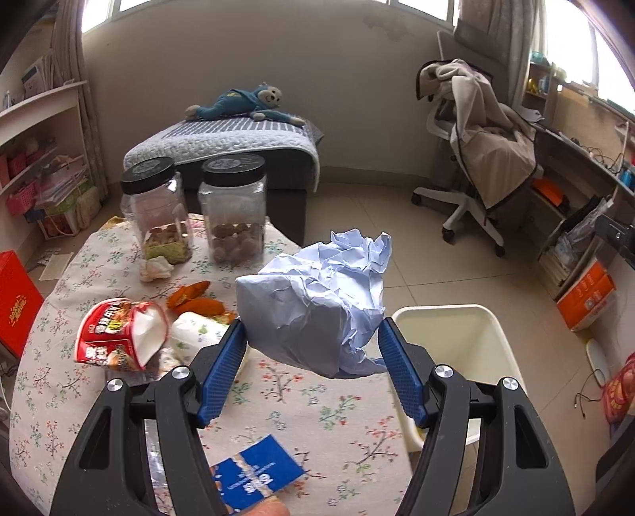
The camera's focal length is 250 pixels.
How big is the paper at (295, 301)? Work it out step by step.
Actual size ≈ 6.7 cm
Edges: (237, 299), (383, 305)
Size in pixels = √((383 - 237)² + (305 - 299)²) = 146 px
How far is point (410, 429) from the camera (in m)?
0.214
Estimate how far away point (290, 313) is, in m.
0.097
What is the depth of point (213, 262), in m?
0.384
